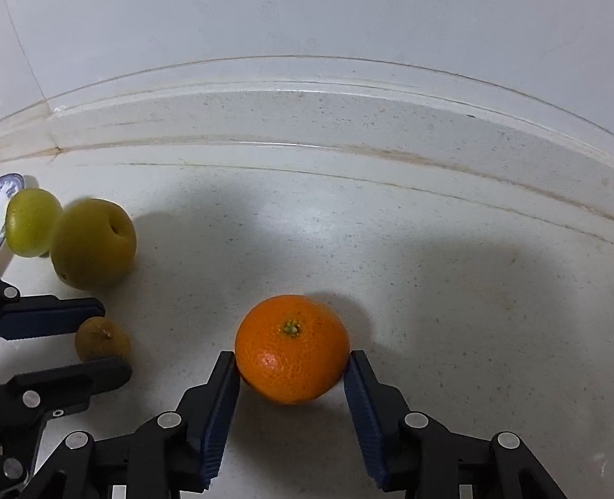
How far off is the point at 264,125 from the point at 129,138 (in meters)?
0.13

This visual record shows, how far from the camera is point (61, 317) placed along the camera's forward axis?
4.31 inches

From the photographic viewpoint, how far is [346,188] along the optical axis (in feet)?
0.62

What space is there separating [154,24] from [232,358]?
221 mm

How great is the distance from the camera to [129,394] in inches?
4.57

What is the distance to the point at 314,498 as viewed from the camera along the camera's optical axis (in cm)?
9.1

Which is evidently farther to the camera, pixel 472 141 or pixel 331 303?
pixel 472 141

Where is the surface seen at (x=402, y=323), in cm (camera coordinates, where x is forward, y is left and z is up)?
(13.4, -4.2, -3.2)

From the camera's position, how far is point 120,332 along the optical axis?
0.396ft

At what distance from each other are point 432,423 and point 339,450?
0.153 feet

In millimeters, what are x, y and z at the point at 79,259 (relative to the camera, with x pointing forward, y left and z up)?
(122, 105, -3)

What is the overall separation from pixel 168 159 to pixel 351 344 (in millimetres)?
189

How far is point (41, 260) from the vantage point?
169mm

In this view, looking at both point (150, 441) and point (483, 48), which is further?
point (483, 48)

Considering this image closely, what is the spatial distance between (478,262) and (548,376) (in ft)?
0.23

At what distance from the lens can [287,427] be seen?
0.358ft

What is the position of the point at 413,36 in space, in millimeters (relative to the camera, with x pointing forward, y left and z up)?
(149, -62, 123)

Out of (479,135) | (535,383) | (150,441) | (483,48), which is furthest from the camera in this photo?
(479,135)

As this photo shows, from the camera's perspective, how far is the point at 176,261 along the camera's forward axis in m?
0.16

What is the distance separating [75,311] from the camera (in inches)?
4.49

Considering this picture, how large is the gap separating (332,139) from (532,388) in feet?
0.60

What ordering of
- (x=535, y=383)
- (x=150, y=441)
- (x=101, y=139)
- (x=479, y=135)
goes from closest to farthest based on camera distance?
(x=150, y=441)
(x=535, y=383)
(x=479, y=135)
(x=101, y=139)

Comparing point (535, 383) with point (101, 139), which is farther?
point (101, 139)
